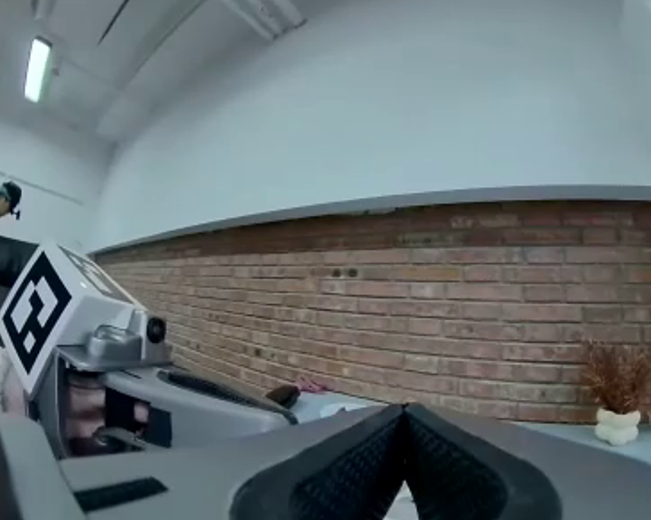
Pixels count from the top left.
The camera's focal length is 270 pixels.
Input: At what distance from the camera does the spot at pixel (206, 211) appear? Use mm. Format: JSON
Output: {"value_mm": 1451}
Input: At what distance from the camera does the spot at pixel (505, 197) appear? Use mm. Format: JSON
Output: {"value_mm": 663}
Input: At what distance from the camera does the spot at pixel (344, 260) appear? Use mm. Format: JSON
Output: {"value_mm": 1031}
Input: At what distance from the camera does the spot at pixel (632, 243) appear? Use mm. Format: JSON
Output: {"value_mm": 453}
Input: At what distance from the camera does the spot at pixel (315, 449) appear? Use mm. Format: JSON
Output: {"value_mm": 68}
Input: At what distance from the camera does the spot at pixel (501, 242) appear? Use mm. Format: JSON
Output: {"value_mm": 703}
